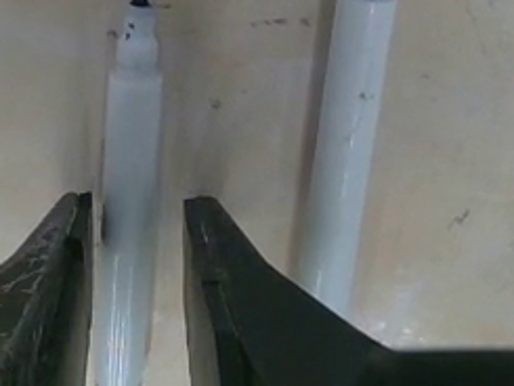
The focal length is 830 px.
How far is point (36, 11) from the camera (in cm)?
14.0
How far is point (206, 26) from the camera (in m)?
0.14
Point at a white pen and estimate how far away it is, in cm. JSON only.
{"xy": [129, 225], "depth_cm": 15.0}
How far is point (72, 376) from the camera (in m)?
0.12
